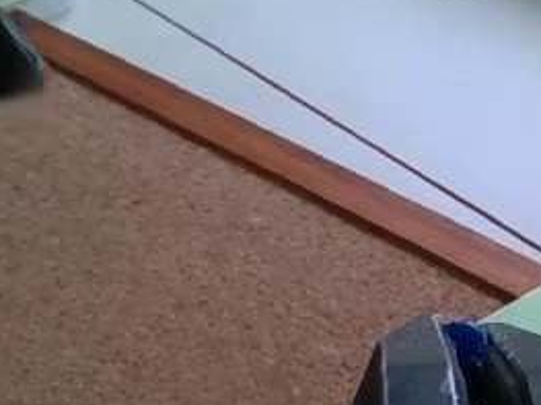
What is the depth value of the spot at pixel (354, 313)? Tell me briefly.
About 9.2 inches from the camera.
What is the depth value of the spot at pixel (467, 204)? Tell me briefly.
About 11.2 inches from the camera.
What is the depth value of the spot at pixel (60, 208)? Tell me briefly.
About 10.6 inches from the camera.
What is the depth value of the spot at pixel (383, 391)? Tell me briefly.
About 3.0 inches from the camera.
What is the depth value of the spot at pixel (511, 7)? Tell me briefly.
About 15.8 inches from the camera.
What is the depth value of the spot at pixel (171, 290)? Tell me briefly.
About 9.4 inches from the camera.
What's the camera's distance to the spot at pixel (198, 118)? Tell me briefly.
Estimated at 12.0 inches.
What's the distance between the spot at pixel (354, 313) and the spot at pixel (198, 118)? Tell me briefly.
Around 4.2 inches.
